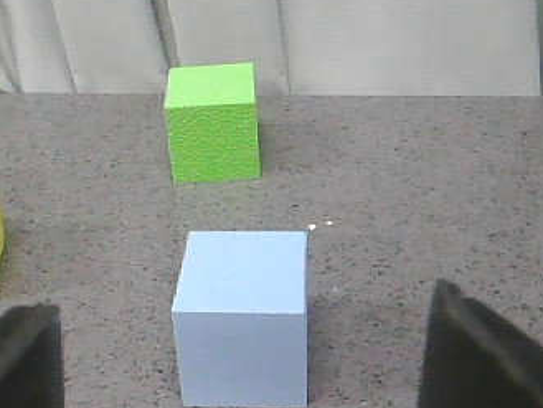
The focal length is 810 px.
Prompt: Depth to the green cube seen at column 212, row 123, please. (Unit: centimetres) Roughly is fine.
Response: Around 53 centimeters.

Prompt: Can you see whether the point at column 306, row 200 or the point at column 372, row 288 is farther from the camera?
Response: That's the point at column 306, row 200.

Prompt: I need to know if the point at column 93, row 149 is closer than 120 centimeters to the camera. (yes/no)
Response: Yes.

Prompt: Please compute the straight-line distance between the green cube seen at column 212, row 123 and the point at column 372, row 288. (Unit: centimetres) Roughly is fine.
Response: Estimated: 16 centimeters.

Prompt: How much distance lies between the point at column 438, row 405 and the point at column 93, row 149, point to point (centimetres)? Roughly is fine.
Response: Estimated: 52 centimeters.

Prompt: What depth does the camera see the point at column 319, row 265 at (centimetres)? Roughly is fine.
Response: Roughly 48 centimeters from the viewpoint.

